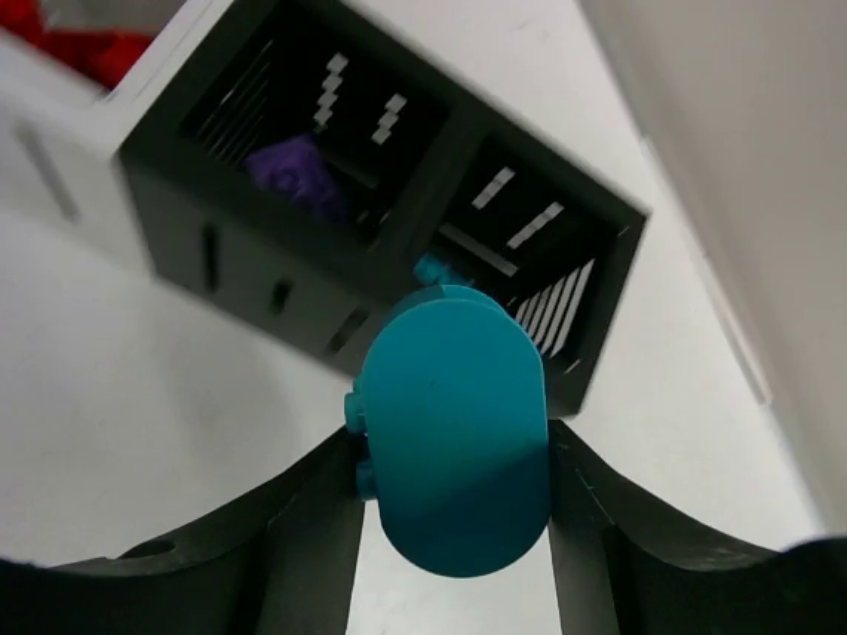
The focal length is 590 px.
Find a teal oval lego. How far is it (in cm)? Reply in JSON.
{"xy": [453, 430], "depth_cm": 12.3}
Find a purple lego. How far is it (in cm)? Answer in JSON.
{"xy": [298, 166], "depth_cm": 29.6}
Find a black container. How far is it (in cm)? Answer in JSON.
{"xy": [373, 195], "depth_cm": 31.9}
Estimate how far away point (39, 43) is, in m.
0.233
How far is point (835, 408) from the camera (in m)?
0.443
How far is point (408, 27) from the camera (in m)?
0.395
